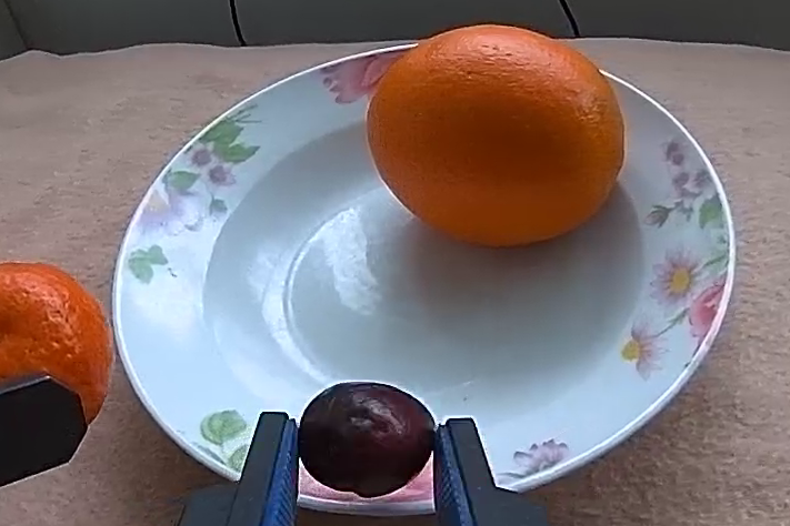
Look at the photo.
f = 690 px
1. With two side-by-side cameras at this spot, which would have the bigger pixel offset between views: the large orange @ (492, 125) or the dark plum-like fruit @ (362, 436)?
the dark plum-like fruit
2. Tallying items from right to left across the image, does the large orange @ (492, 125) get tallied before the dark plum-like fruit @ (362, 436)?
yes
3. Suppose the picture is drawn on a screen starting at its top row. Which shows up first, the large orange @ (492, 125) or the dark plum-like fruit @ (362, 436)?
the large orange
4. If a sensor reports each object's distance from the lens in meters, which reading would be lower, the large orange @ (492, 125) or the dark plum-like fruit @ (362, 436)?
the dark plum-like fruit
